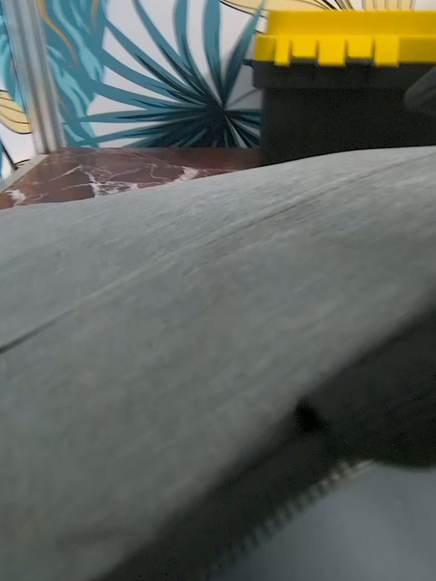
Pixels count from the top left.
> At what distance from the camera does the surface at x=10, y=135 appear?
50.2 cm
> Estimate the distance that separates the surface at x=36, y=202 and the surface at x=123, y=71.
29.2 cm
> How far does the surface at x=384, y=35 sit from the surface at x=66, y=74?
43.2 cm
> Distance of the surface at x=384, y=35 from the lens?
36.4 cm
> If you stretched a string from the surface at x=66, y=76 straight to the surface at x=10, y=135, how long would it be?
13.5 cm
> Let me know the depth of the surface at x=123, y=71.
53.9 cm
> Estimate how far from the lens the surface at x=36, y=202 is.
38.9 cm
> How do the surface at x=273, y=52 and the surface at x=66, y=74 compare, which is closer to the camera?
The surface at x=273, y=52
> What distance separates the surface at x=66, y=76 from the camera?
54.3 cm
